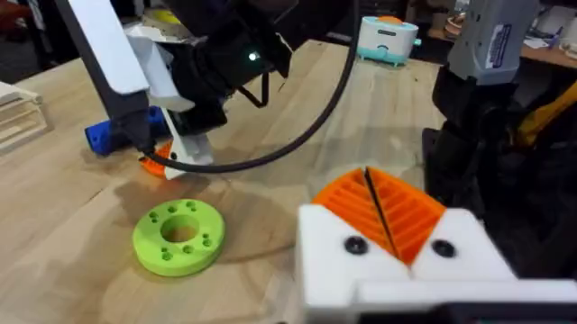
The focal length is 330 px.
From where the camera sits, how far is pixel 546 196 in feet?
4.890

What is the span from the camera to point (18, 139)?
43.6 centimetres

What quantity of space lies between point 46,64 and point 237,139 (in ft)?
8.641

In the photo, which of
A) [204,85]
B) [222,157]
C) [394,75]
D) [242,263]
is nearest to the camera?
[204,85]

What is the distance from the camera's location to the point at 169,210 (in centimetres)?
35.1

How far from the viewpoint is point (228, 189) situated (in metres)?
0.409

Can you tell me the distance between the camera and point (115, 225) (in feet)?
1.144

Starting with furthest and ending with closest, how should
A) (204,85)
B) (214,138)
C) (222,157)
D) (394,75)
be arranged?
(394,75) → (214,138) → (222,157) → (204,85)

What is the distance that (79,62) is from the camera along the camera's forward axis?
0.662 metres

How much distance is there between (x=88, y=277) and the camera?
300 mm

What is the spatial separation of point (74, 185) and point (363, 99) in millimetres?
507

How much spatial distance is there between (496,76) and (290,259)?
30.3cm

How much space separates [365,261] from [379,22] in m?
0.799

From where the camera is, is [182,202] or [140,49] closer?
[140,49]

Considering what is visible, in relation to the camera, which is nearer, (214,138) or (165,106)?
(165,106)

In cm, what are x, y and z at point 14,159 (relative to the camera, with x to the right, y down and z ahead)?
(-34.4, -0.7, 41.6)

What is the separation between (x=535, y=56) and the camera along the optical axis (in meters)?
1.279

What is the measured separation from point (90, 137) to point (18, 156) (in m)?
0.096

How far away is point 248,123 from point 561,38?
5.191 feet

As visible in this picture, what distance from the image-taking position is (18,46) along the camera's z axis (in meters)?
2.814

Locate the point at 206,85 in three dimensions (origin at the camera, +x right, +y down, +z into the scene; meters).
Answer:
(-0.074, -0.073, 0.302)

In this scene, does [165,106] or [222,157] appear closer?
[165,106]

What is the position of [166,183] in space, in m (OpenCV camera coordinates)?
(-0.148, 0.022, 0.407)
